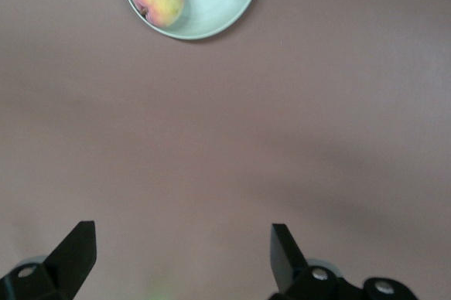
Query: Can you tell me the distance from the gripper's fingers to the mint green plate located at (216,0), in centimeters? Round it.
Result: 42 cm.
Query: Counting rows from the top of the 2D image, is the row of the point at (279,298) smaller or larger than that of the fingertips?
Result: Larger.
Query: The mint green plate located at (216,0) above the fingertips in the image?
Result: Yes.
